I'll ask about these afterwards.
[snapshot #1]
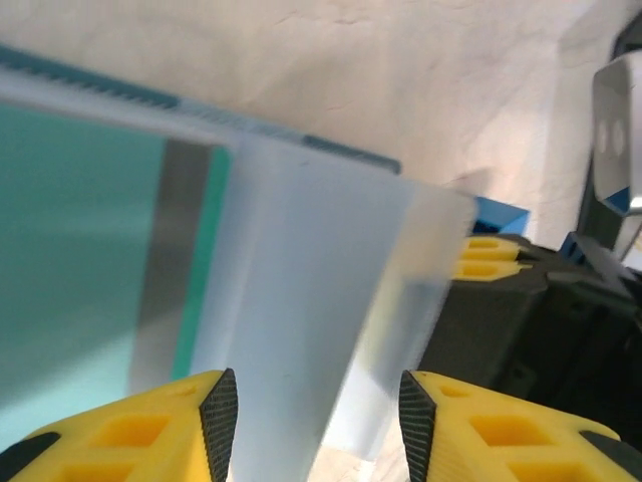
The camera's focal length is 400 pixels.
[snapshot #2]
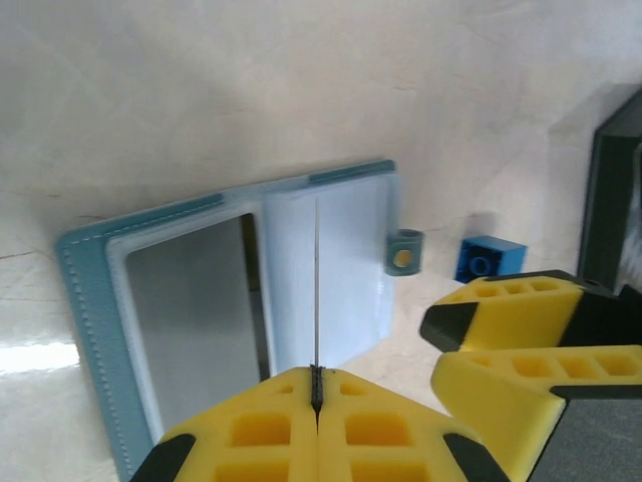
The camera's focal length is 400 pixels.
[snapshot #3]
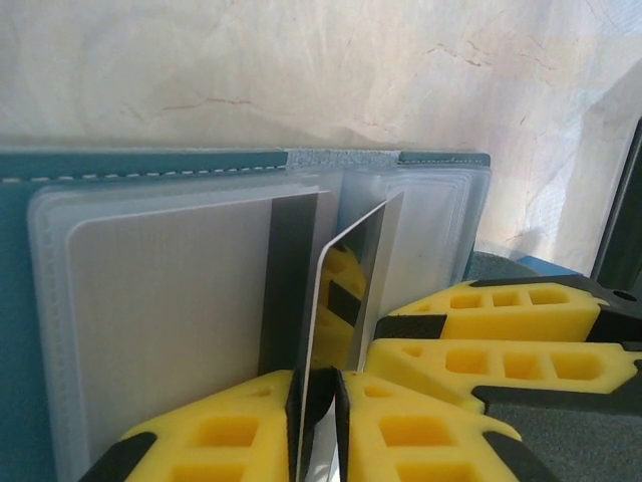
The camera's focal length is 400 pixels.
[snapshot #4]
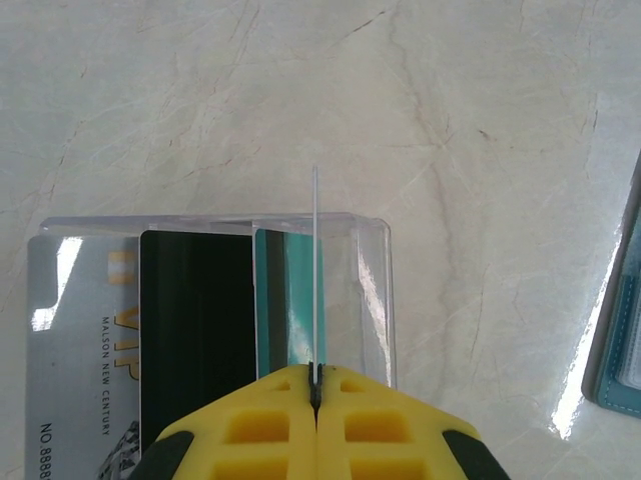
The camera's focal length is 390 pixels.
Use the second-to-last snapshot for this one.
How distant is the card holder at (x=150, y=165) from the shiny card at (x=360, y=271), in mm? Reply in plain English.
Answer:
As the crow flies, the shiny card at (x=360, y=271) to the card holder at (x=150, y=165) is 59 mm.
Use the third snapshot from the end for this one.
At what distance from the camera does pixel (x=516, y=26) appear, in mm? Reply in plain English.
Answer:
Relative to the camera, pixel (x=516, y=26) sits at a depth of 257 mm.
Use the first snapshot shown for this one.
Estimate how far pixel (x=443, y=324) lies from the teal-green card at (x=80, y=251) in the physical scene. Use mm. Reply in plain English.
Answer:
Measured point to point, the teal-green card at (x=80, y=251) and pixel (x=443, y=324) are 95 mm apart.
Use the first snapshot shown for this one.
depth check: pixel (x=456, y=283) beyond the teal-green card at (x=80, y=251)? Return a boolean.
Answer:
True
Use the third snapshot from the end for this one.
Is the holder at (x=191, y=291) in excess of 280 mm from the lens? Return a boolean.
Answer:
False
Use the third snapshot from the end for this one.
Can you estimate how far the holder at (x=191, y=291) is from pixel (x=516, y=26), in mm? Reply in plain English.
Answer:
Going straight from pixel (x=516, y=26) to the holder at (x=191, y=291) covers 266 mm.
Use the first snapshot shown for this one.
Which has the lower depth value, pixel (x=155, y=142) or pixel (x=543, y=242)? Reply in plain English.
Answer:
Of pixel (x=155, y=142) and pixel (x=543, y=242), the one in front from the camera's view is pixel (x=155, y=142).
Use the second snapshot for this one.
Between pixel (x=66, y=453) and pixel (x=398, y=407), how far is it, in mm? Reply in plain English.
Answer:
The Euclidean distance from pixel (x=398, y=407) to pixel (x=66, y=453) measures 132 mm.
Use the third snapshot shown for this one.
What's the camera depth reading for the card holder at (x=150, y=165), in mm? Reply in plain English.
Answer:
The camera is separated from the card holder at (x=150, y=165) by 66 mm.
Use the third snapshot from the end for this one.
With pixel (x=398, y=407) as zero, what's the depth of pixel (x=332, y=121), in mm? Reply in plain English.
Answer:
Subtracting the depth of pixel (x=398, y=407) from that of pixel (x=332, y=121) gives 107 mm.
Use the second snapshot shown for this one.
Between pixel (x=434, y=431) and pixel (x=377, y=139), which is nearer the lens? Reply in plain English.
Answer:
When pixel (x=377, y=139) and pixel (x=434, y=431) are compared by distance to the camera, the closer is pixel (x=434, y=431).
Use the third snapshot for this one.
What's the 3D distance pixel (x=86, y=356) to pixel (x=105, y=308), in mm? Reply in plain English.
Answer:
In the real scene, pixel (x=86, y=356) and pixel (x=105, y=308) are separated by 8 mm, point to point.
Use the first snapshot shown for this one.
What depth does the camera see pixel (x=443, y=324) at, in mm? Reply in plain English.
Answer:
The distance from the camera to pixel (x=443, y=324) is 113 mm.
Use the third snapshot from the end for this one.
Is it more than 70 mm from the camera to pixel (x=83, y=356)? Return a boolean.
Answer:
True
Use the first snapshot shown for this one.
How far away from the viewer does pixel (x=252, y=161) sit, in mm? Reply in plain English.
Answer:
Pixel (x=252, y=161) is at a depth of 107 mm.
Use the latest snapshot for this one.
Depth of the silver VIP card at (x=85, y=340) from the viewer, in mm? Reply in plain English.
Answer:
The camera is separated from the silver VIP card at (x=85, y=340) by 125 mm.
